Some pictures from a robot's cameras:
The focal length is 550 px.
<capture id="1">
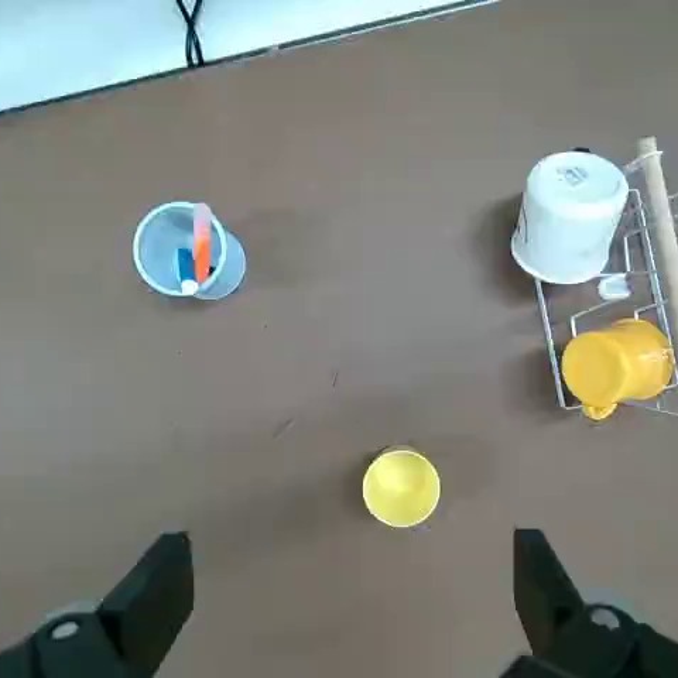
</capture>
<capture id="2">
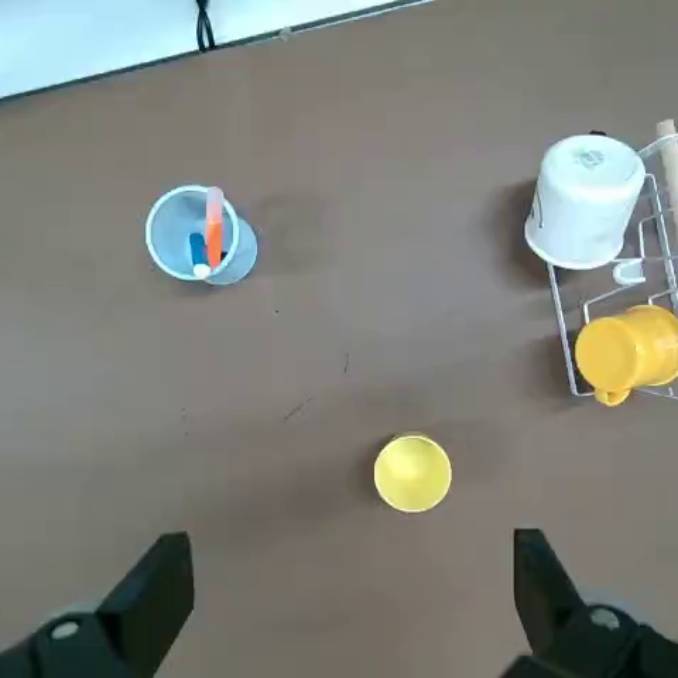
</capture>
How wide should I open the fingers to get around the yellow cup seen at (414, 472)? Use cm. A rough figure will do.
About 8 cm.
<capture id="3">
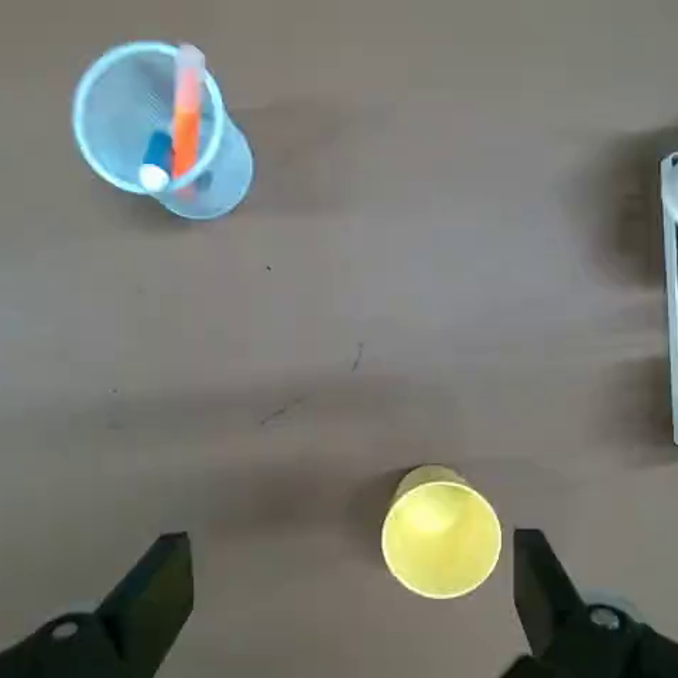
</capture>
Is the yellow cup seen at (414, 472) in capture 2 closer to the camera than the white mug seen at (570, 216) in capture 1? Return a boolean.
False
